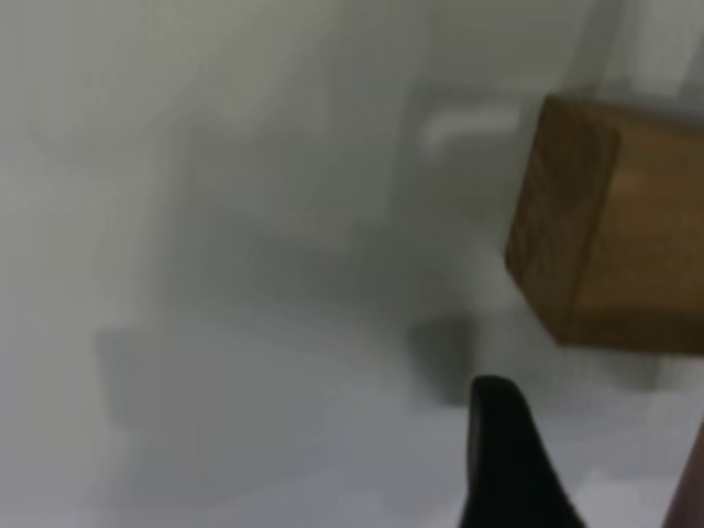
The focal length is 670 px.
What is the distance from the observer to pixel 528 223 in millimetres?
137

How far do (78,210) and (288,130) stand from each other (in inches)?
1.81

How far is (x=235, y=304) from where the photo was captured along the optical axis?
0.15 m

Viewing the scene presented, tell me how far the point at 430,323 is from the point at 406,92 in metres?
0.05

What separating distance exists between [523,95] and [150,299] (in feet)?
0.29

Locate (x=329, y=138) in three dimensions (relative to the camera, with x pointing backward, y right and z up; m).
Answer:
(-0.138, -0.006, 0.027)

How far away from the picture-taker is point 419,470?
16.8cm

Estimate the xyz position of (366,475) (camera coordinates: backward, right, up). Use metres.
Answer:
(-0.167, 0.002, -0.050)

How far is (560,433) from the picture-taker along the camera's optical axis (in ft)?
0.55

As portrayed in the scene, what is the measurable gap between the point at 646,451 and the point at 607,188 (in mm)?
90

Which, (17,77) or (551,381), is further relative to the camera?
(551,381)

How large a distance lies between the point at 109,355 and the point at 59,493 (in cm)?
3.9

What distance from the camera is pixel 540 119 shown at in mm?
137

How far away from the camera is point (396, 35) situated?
0.433 feet

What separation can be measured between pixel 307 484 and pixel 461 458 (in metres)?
0.04

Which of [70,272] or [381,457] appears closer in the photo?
[70,272]

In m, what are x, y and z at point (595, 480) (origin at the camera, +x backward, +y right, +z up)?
(-0.173, 0.060, -0.053)

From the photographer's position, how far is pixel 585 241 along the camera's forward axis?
0.375 ft

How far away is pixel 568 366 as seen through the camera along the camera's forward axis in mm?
161

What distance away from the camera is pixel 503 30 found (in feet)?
0.44
